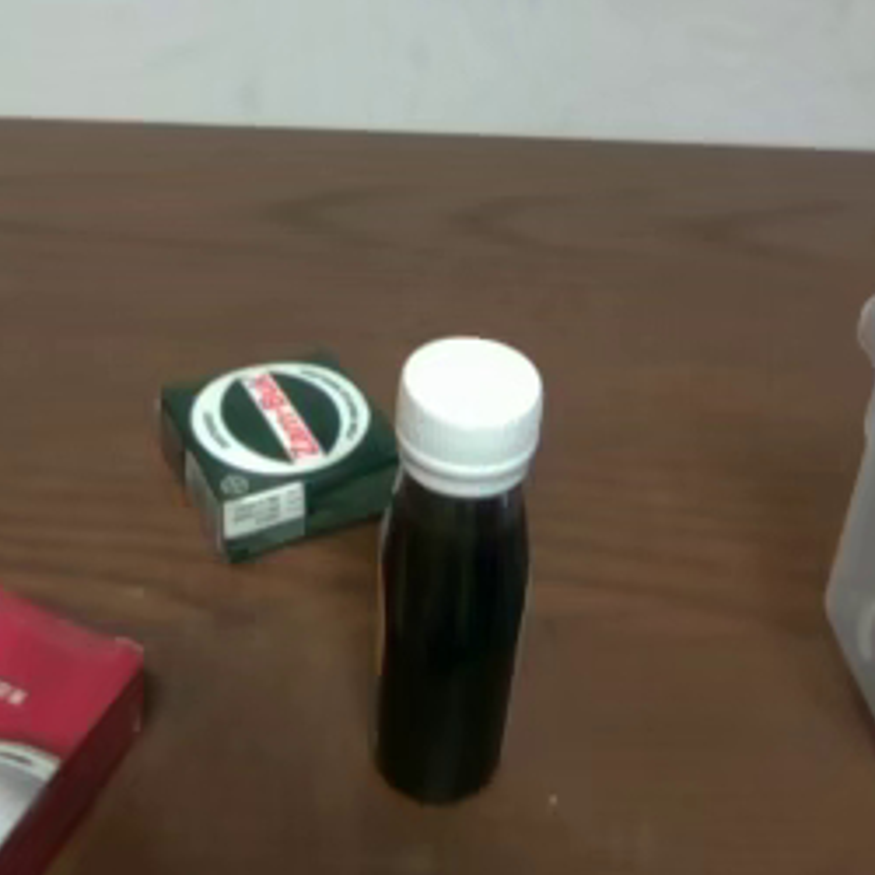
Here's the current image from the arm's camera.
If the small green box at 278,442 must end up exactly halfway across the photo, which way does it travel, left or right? right
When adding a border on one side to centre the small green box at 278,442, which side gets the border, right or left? left
